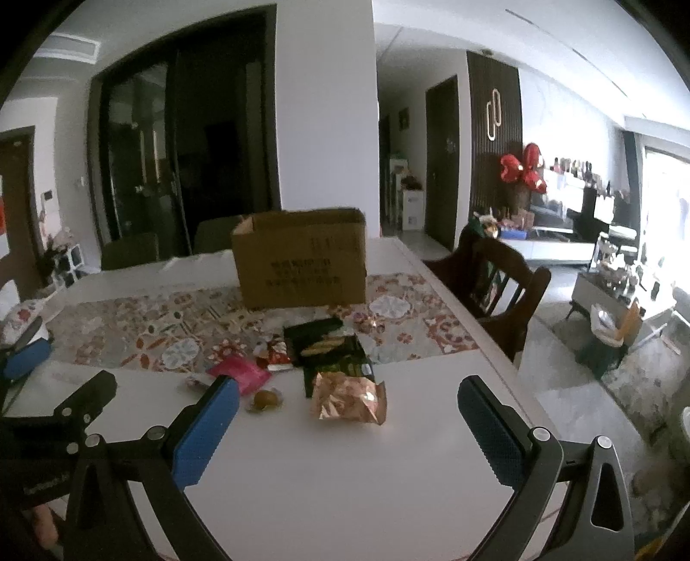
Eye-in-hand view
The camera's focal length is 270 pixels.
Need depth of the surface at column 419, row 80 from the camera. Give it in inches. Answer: Roughly 103.5 in from the viewpoint.
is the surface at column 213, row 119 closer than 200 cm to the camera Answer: yes
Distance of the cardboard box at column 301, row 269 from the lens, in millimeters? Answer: 449 mm or so.
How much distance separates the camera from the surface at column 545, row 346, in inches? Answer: Maybe 55.4 in.
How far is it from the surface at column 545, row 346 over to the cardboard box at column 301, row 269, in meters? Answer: The distance is about 1.731 m.
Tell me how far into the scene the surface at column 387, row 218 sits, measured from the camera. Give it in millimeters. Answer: Roughly 4010 mm from the viewpoint.
